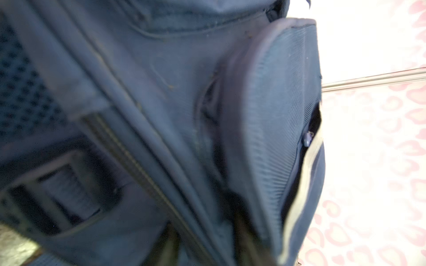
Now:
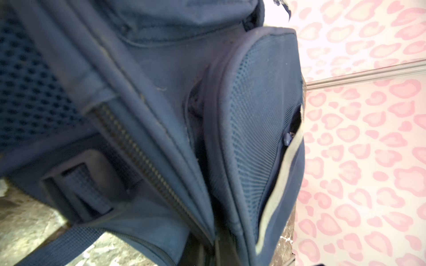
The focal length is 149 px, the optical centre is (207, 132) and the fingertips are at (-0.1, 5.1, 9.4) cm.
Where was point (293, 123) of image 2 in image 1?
[311, 122]
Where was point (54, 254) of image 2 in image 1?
out of view
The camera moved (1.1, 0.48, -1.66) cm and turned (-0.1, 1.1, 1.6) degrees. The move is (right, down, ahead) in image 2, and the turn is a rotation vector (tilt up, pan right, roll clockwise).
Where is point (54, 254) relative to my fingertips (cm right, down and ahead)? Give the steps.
Same point in image 1: out of view, so can't triangulate
Depth by eye ≈ 11.6 cm
Right of the camera ≈ -12.0 cm
Down from the camera ≈ 8.9 cm
From the fingertips = (right, down, depth) - fingertips = (-12.0, 8.9, 11.6) - (-0.1, 5.1, 9.4) = (-11.9, 3.8, 2.2) cm
Would closing now pinch that exact spot? no
